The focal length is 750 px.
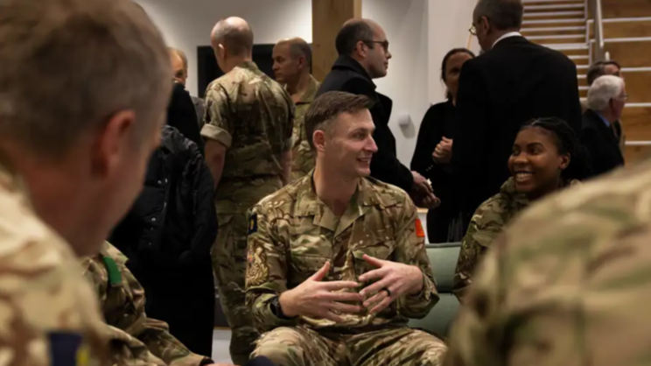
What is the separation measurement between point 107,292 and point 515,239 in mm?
1169

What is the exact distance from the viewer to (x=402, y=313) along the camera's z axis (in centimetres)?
230

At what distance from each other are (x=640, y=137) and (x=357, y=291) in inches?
242

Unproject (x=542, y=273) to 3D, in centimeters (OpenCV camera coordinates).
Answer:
(13, 6, 46)

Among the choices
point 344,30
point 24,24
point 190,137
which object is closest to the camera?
point 24,24

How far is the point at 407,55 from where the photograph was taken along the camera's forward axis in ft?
26.3

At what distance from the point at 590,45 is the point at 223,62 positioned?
7.05m

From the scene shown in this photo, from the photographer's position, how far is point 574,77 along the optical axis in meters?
3.12

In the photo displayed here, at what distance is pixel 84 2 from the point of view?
786 millimetres

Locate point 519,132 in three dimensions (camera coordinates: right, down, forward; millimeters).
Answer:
(697, -181, 2686)

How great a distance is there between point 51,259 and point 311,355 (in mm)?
1633

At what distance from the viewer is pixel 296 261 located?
2369 mm

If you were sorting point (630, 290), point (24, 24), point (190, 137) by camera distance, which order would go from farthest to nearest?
point (190, 137)
point (24, 24)
point (630, 290)

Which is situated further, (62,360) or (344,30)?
(344,30)

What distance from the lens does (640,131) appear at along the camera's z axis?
7.59 metres

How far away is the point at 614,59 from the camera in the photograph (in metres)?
8.50

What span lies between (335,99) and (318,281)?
2.46 feet

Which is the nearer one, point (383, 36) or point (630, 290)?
point (630, 290)

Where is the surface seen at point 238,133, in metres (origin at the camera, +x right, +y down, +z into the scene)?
(-0.42, -0.24, 3.62)

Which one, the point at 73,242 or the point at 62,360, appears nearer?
the point at 62,360

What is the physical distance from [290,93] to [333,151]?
1.92 metres

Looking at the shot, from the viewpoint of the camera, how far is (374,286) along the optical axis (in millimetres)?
2125

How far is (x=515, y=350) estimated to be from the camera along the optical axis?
464 millimetres
